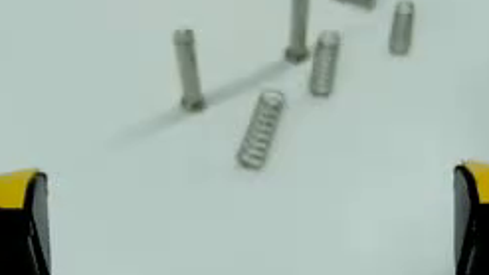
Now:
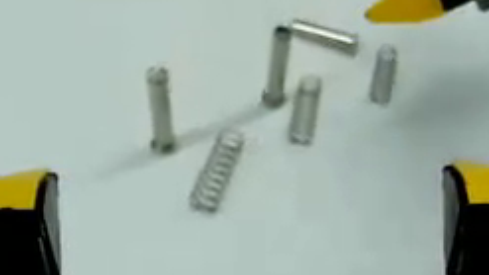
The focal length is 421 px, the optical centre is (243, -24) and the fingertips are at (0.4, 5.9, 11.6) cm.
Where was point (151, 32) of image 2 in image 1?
out of view
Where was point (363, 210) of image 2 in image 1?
[383, 160]
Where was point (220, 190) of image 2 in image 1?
[264, 145]
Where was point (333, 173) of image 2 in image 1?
[354, 125]
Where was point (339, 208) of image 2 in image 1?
[361, 159]
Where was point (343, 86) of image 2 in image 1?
[362, 38]
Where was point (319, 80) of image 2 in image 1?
[338, 34]
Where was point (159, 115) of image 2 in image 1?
[187, 75]
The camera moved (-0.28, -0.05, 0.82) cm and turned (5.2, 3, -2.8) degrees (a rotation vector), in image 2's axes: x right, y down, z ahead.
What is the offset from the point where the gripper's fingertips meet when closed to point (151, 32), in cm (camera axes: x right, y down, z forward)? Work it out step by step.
Same point in image 1: out of view, so can't triangulate
Depth ≈ 33.9 cm
Right of the camera ≈ -7.6 cm
Down from the camera ≈ 4.6 cm
Offset = (right, down, depth) − fingertips = (-7.6, 4.6, 33.9) − (0.4, 5.9, 11.6) = (-8.0, -1.3, 22.3) cm
Between the fingers? no
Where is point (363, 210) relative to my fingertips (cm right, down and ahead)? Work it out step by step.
Same point in image 1: (383, 160)
Lens distortion: too large to triangulate
Depth ≈ 19.8 cm
Right of the camera ≈ 6.5 cm
Down from the camera ≈ 12.8 cm
Offset = (right, down, depth) − fingertips = (6.5, 12.8, 19.8) − (0.4, 5.9, 11.6) = (6.1, 6.9, 8.2) cm
Between the fingers? no
